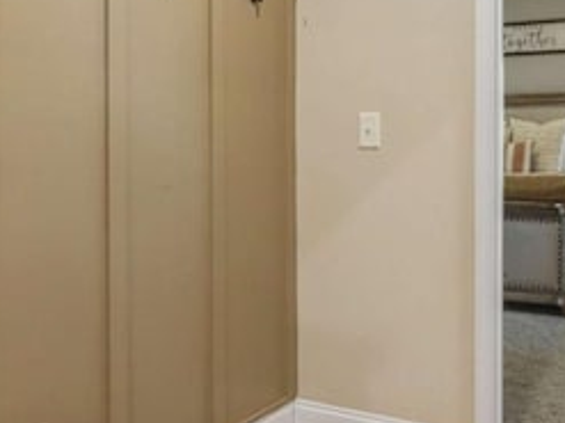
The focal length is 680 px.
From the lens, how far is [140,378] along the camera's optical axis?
191 cm

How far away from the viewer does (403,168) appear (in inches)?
88.0

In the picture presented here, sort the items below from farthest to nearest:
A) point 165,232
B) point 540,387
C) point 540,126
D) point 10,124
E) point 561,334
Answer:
point 540,126
point 561,334
point 540,387
point 165,232
point 10,124

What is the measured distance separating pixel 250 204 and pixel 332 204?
1.01 feet

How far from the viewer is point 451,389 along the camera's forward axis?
86.5 inches

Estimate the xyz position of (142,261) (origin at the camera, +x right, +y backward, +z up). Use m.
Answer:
(-0.37, -1.90, -0.13)

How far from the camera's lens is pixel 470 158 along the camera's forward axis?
82.2 inches

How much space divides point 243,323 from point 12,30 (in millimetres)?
1174

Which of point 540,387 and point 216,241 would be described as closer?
point 216,241

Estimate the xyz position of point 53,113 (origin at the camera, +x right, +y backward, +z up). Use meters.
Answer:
(-0.53, -1.64, 0.23)

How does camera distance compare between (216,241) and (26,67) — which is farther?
(216,241)

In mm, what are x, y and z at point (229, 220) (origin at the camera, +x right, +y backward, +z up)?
(-159, -2210, -24)

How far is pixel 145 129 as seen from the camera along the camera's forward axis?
6.18ft

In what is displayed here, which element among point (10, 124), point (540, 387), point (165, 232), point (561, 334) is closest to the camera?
point (10, 124)

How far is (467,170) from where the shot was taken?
2.10m

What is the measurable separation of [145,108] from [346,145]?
0.77 metres

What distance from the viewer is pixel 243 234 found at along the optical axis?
227 centimetres

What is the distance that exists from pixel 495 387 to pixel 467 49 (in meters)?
1.08

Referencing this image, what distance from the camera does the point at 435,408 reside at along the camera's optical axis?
224 cm

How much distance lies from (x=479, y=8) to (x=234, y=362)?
54.0 inches

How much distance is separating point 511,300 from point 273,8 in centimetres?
269

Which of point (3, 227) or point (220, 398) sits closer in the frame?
point (3, 227)

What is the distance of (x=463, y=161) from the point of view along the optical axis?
2106mm
